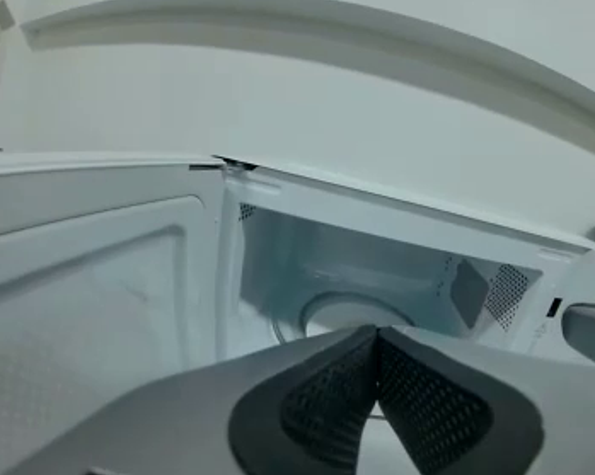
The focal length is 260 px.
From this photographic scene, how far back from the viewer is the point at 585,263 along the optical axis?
142mm

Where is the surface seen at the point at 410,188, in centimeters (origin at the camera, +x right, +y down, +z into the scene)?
(37.4, -16.6, 79.9)

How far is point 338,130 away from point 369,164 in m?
0.157

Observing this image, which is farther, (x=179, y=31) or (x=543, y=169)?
(x=179, y=31)

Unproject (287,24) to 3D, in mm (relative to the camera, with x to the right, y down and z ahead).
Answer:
(-83, -743, 758)

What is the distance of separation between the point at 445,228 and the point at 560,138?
981 millimetres

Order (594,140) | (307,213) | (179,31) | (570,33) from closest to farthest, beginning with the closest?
(307,213) < (570,33) < (594,140) < (179,31)

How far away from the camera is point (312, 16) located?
27.31 inches

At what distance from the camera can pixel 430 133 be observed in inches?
28.68

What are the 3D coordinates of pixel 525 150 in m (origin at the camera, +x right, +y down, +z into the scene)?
(0.789, -0.300, 0.636)

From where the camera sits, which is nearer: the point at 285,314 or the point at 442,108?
the point at 285,314

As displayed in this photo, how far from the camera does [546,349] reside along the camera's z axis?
17.4 cm

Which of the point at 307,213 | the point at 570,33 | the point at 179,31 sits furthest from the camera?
the point at 179,31

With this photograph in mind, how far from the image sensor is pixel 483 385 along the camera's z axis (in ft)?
0.184

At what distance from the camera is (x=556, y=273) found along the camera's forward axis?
15.9cm

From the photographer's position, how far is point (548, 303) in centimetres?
16.9

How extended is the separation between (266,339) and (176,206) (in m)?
0.208

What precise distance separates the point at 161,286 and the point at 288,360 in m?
0.129

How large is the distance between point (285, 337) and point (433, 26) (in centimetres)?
85.0

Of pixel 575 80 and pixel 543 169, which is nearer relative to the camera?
pixel 575 80

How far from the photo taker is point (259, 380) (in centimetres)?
7.6

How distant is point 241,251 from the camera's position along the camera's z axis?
24.8cm
